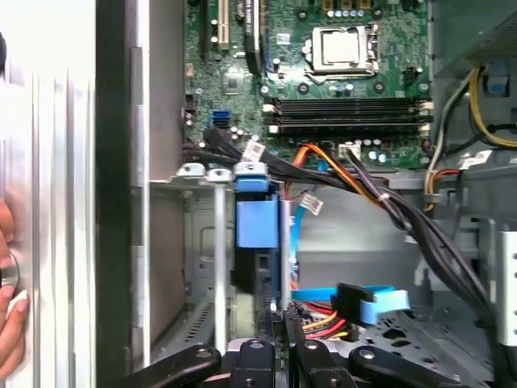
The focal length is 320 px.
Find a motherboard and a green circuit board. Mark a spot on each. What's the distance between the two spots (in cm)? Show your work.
Motherboard: pixel (284, 74), depth ≈ 32.0 cm
Green circuit board: pixel (220, 81), depth ≈ 32.3 cm
Difference in the image plane ≈ 6.5 cm
Depth difference = 32.3 − 32.0 = 0.3 cm
Straight-line distance = √(difference in the image plane² + depth difference²) = √(6.5² + 0.3²) = 6.5 cm
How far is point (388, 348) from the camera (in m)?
0.254
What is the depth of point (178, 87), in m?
0.307
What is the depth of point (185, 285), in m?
0.329
